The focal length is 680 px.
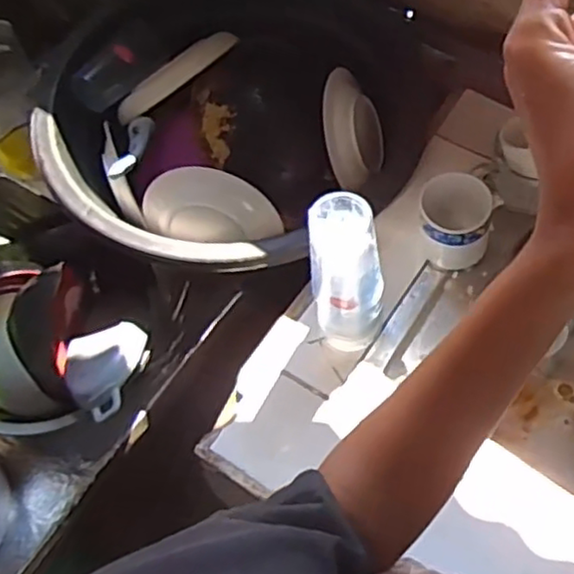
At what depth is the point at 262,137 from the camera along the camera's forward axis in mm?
910

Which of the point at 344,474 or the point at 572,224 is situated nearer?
the point at 572,224

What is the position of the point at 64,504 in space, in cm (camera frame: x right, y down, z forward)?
(-28.9, 28.7, 92.8)

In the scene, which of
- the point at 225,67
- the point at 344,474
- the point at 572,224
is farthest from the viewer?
the point at 225,67

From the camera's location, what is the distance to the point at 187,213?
92.1 centimetres

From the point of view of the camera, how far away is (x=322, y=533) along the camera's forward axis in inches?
12.26

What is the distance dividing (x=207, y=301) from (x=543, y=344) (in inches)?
29.92

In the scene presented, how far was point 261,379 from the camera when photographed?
807 millimetres

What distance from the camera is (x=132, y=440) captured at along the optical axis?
0.971 meters

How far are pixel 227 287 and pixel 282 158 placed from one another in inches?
9.05

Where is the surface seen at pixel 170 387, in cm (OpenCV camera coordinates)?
(-16.7, 14.8, 101.6)

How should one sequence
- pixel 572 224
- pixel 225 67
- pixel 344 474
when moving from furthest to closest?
pixel 225 67 → pixel 344 474 → pixel 572 224

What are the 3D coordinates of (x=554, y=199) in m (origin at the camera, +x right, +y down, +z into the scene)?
(0.114, -0.037, 0.279)

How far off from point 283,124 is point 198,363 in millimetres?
378

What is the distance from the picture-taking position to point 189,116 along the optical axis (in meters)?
0.941

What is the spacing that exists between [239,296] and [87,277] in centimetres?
21.8

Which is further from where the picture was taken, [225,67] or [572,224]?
[225,67]

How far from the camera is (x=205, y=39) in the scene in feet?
3.283

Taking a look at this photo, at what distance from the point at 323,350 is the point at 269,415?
3.89 inches

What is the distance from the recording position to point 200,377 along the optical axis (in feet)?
3.419

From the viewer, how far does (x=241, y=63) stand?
3.125ft

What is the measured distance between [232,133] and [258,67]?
0.373ft
